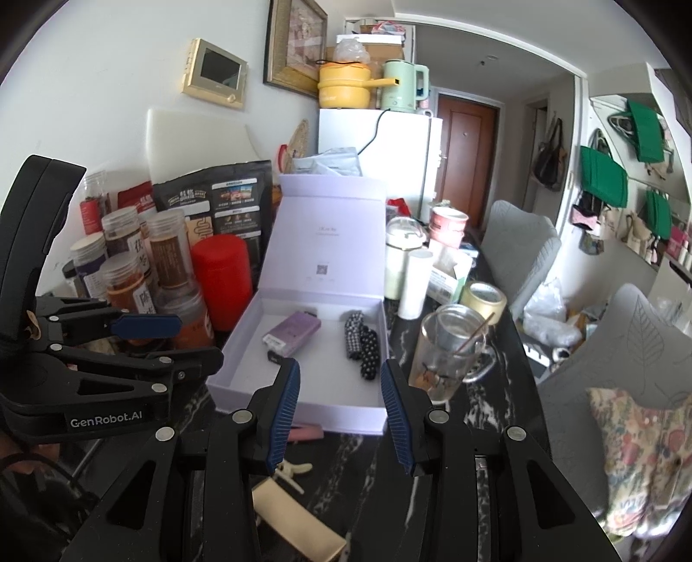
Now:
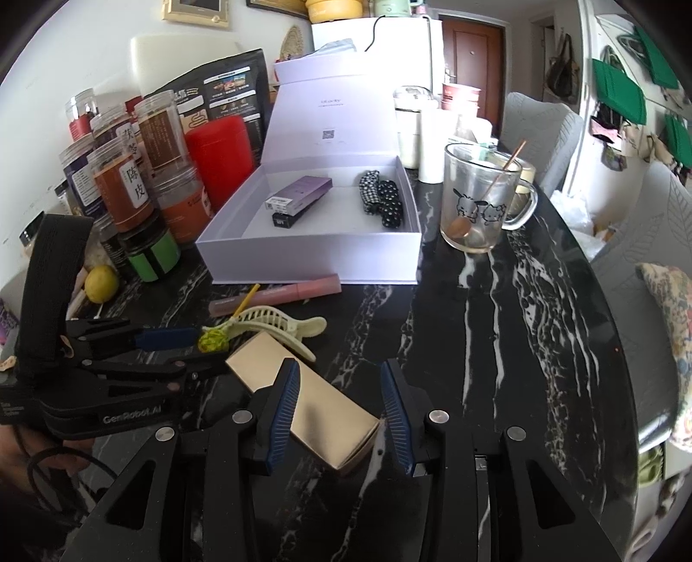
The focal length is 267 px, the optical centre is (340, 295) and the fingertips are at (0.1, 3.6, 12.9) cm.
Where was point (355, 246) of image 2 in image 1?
[336, 404]
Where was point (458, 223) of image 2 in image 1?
[424, 380]
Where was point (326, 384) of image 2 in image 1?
[307, 513]
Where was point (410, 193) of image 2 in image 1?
[386, 348]
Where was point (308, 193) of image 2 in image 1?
[299, 338]
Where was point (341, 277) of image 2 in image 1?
[323, 426]
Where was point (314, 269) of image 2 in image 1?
[303, 419]
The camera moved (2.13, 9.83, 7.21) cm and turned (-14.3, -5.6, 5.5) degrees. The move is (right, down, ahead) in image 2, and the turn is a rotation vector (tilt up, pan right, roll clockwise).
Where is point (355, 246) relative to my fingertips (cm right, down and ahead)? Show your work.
In image 1: (336, 404)
Lens distortion: too large to triangulate
Depth ≈ 22.6 cm
Right of the camera = (x - centre x) · depth / focal length = (355 - 340) · 22.6 / 267 = 1.3 cm
Down from the camera = (y - centre y) · depth / focal length = (246 - 295) · 22.6 / 267 = -4.1 cm
Offset = (right, down, depth) - fingertips = (1.3, -4.1, 22.6) - (0.1, 3.6, 12.9) = (1.2, -7.7, 9.7) cm
Is that point where the fingertips would close? no
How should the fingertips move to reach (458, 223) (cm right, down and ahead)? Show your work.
In image 1: (424, 380)
Lens distortion: too large to triangulate
Depth ≈ 25.4 cm
Right of the camera ≈ 12.5 cm
Down from the camera ≈ -7.6 cm
Offset = (right, down, depth) - fingertips = (12.5, -7.6, 25.4) - (0.1, 3.6, 12.9) = (12.4, -11.2, 12.5) cm
Is that point where the fingertips would close? no
